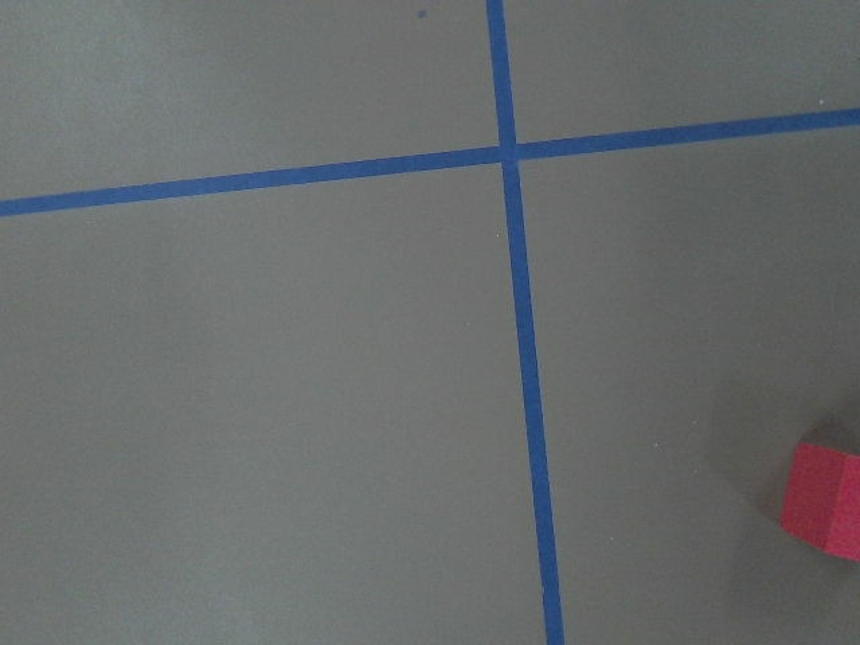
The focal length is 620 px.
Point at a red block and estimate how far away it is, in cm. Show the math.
Pixel: (823, 496)
Endpoints: (818, 547), (839, 452)
Apparent size = √((839 - 818)² + (547 - 452)²) = 97 px
Real size ≈ 5.0 cm
Depth = focal length · real size / apparent size = 620 · 5.0 / 97 = 32.0 cm
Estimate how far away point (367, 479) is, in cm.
37.3
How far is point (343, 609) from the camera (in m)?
0.372
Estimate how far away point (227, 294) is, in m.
0.383
